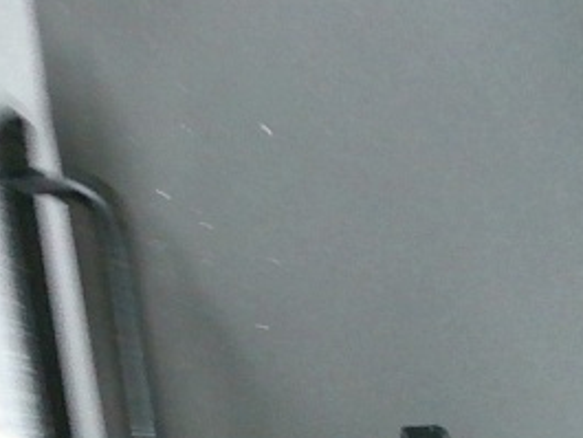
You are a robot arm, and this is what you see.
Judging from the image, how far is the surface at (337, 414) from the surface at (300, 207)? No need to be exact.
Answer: 103 millimetres
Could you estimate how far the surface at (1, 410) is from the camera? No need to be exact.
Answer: 238 millimetres
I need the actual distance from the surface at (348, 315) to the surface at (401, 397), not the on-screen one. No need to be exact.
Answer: 46 millimetres
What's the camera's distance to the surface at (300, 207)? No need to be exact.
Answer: 405 millimetres
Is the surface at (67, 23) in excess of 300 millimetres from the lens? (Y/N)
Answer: Y
